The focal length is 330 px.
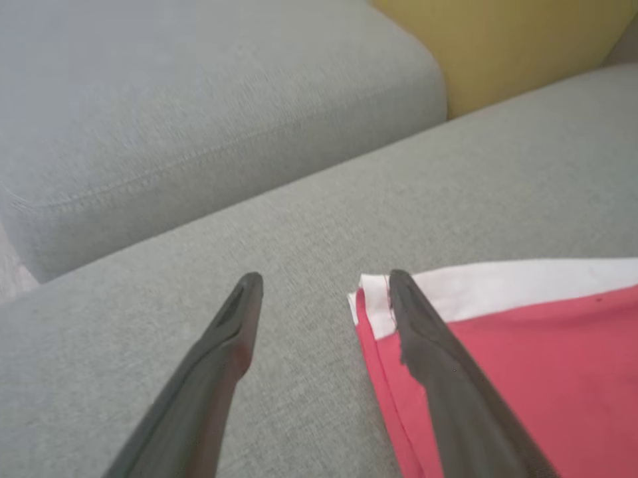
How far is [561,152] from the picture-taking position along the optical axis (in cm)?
27.1

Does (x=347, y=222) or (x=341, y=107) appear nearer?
(x=347, y=222)

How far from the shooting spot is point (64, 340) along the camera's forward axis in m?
0.177

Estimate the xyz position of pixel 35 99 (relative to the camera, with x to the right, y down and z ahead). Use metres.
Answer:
(-0.291, -0.144, 0.331)

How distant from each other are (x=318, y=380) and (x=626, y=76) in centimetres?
53.2

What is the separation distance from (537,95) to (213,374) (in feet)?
1.422

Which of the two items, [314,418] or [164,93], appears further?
[164,93]

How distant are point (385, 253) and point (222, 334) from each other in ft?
0.468

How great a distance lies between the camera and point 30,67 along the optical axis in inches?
14.23

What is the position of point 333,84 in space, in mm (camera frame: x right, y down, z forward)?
(16, -175, 375)

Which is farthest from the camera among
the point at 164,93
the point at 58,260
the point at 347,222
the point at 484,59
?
the point at 484,59

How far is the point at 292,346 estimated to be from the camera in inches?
6.67

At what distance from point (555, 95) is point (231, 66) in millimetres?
357

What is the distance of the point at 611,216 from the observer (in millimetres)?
222

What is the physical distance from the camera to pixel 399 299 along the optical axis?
3.60 inches

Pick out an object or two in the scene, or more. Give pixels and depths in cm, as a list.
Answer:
- yellow cushion (496, 46): 43.5 cm

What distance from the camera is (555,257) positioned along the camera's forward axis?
200mm

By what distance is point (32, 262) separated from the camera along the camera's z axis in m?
0.307
